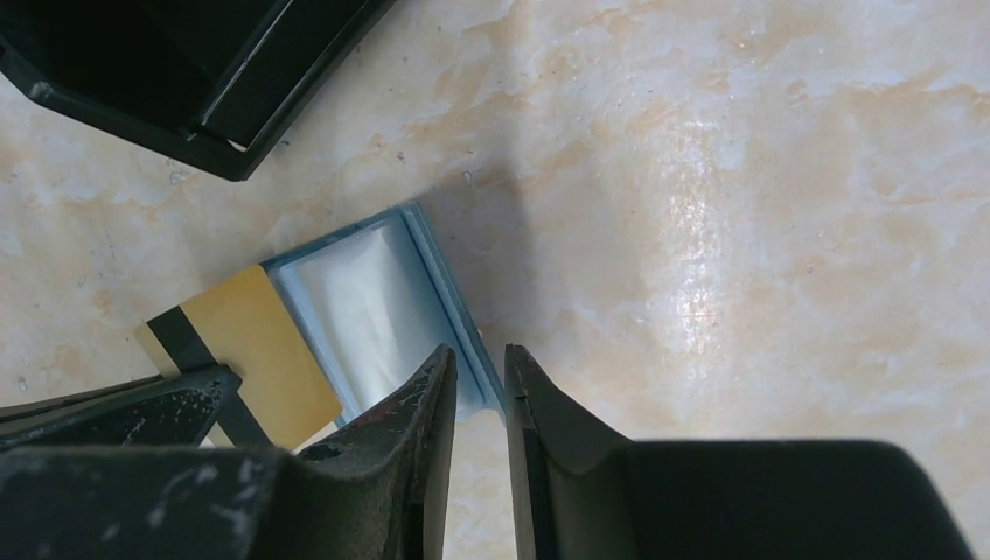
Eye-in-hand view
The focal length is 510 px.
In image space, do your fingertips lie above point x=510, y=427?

Yes.

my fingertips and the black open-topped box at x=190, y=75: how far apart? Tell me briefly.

Looks like 0.162 metres.

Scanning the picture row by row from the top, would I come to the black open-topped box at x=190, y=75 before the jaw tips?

Yes.

